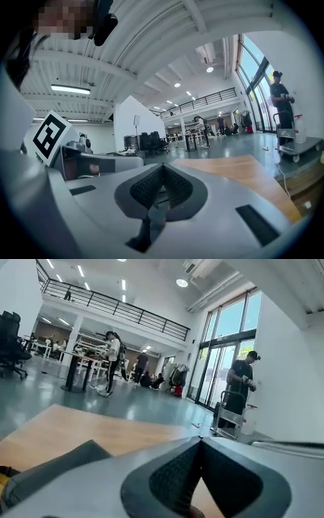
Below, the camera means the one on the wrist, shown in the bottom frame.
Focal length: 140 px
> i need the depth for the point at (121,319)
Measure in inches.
approximately 232.9 inches
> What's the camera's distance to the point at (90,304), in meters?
approximately 5.760 meters
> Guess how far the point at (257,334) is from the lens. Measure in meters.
approximately 2.726 meters
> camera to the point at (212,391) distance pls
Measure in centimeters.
approximately 458.1 centimeters
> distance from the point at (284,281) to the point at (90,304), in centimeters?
approximately 731.9 centimeters
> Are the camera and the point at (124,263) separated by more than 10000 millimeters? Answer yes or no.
no
